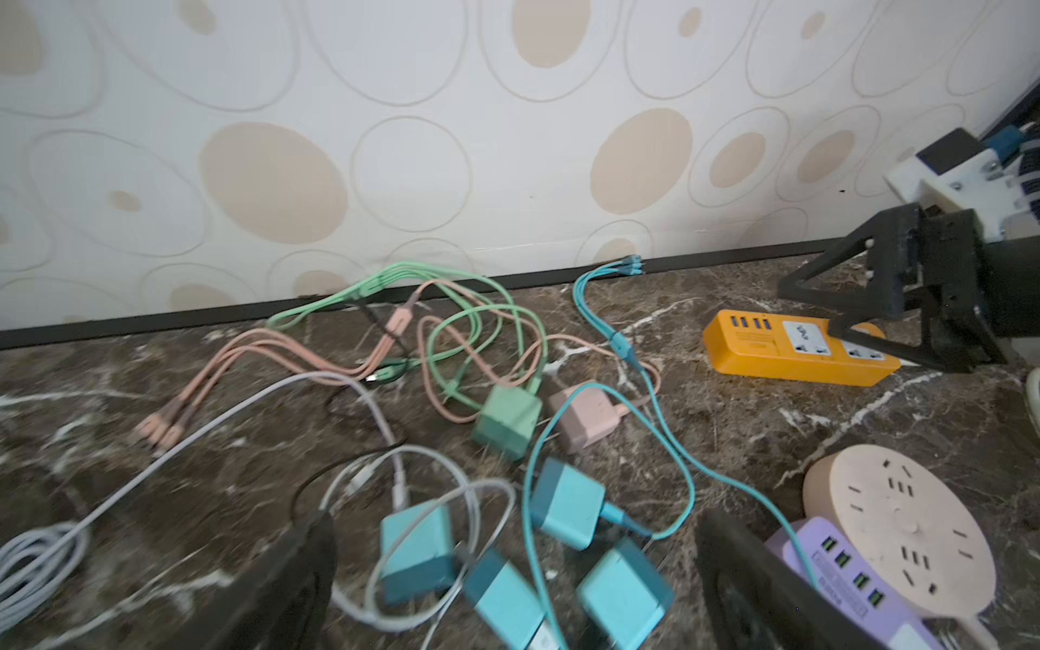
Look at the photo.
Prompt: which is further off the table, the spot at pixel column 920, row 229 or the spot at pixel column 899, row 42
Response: the spot at pixel column 899, row 42

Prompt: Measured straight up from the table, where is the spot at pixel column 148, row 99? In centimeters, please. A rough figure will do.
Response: about 16 cm

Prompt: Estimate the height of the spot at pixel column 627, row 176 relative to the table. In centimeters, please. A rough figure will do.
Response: about 8 cm

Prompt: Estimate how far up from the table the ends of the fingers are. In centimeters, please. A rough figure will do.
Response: about 18 cm

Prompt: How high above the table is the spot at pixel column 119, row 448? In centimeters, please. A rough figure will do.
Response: about 0 cm

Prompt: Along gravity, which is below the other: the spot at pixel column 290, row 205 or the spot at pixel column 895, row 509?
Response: the spot at pixel column 895, row 509

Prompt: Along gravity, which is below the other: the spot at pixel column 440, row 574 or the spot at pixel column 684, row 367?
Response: the spot at pixel column 684, row 367

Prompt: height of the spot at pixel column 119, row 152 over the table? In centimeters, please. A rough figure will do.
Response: about 13 cm

